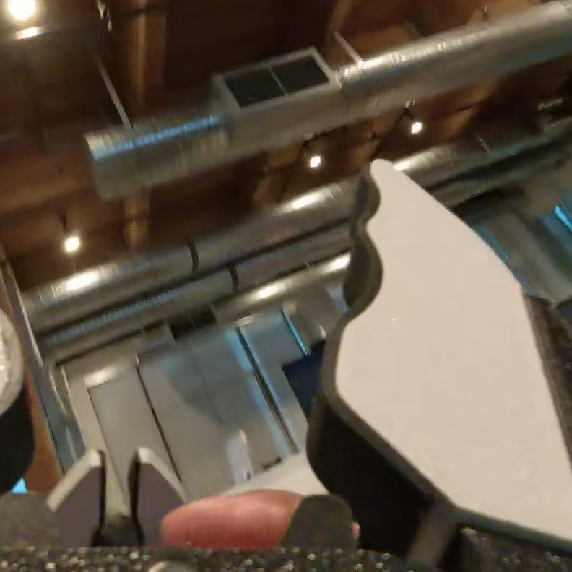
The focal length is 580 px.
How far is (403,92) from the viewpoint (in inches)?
153.05

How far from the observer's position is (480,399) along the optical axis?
0.266ft

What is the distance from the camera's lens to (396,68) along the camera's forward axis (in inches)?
145.30

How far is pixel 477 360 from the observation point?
8.6cm

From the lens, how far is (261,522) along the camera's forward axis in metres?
0.178

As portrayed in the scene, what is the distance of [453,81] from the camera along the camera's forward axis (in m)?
4.122

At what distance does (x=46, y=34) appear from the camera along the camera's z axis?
7.508ft

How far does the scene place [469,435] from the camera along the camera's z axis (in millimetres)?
77
